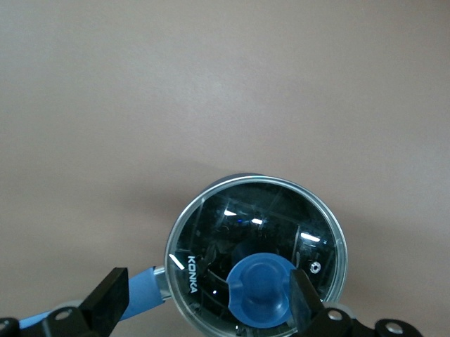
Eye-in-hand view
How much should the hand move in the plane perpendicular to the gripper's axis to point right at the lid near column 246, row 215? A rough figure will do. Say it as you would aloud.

one inch right and zero inches up

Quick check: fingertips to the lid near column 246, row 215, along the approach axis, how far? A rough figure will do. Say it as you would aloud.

four inches

